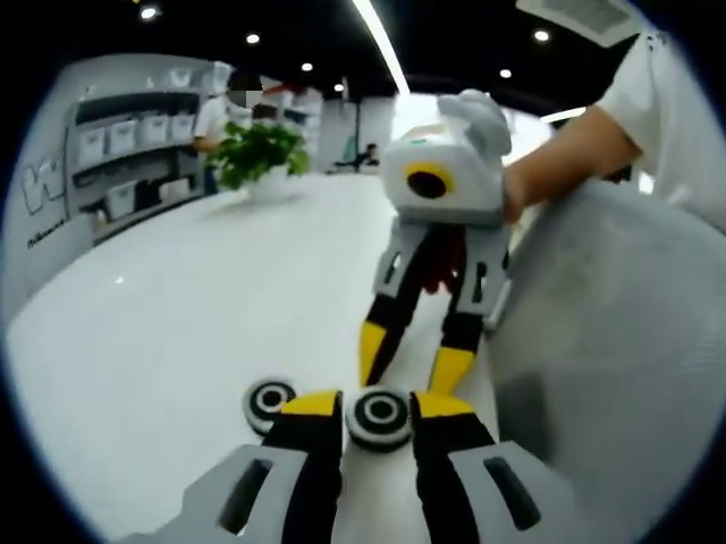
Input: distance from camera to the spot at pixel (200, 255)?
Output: 36.1 cm
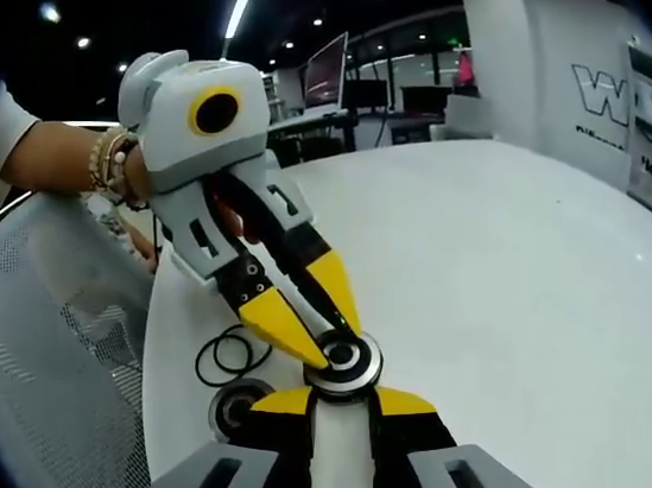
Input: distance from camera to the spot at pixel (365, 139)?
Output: 174.1 cm
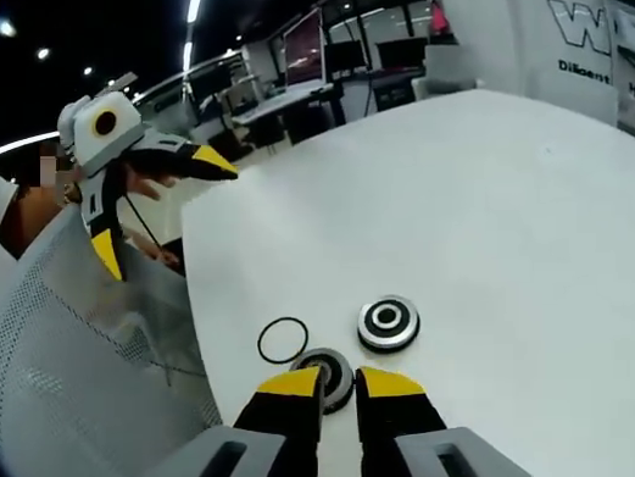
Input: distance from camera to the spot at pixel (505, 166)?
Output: 27.8 cm
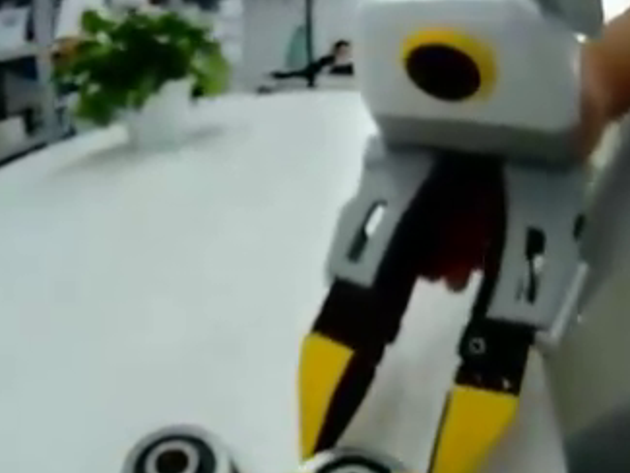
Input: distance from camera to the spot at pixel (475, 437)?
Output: 10.9 cm
